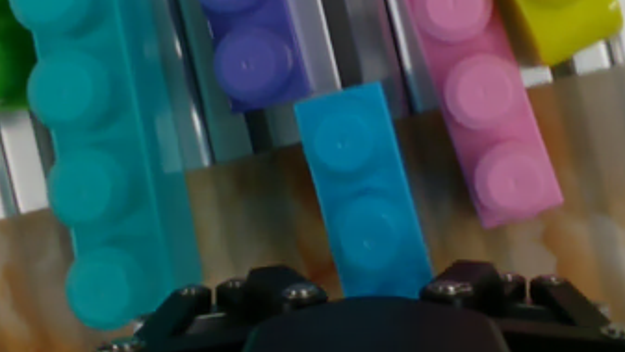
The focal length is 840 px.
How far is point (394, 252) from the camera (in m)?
0.267
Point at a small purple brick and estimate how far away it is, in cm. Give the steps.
Position in the image: (262, 73)
Opposite edges: (210, 31), (291, 10)
Apparent size = √((291 - 210)² + (31 - 10)²) = 84 px
Actual size ≈ 3.0 cm
Depth = focal length · actual size / apparent size = 840 · 3.0 / 84 = 30.0 cm
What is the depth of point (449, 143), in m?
0.322
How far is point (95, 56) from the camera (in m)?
0.281
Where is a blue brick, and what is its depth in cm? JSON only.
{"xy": [80, 2], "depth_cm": 27.4}
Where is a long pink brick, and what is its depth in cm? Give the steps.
Position in the image: (492, 126)
Opposite edges: (427, 63), (504, 37)
Apparent size = √((504 - 427)² + (63 - 37)²) = 81 px
Actual size ≈ 2.9 cm
Depth = focal length · actual size / apparent size = 840 · 2.9 / 81 = 30.1 cm
